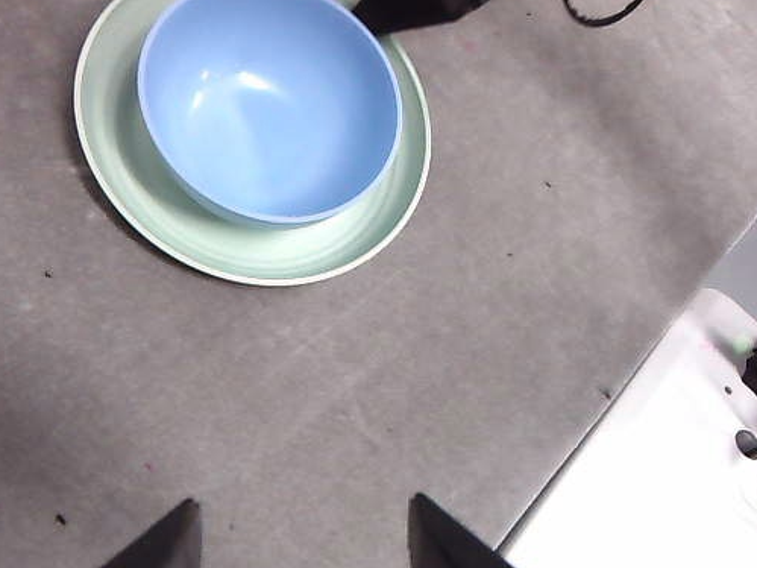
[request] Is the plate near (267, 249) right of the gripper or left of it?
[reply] Left
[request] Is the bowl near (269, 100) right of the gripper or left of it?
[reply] Left
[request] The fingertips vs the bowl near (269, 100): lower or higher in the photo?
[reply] Lower
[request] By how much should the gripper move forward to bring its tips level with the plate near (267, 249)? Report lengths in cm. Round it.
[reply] 28 cm
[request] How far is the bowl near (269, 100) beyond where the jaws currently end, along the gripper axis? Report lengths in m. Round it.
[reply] 0.35 m
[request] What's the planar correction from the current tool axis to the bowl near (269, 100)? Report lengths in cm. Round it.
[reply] Left by 2 cm, then up by 7 cm
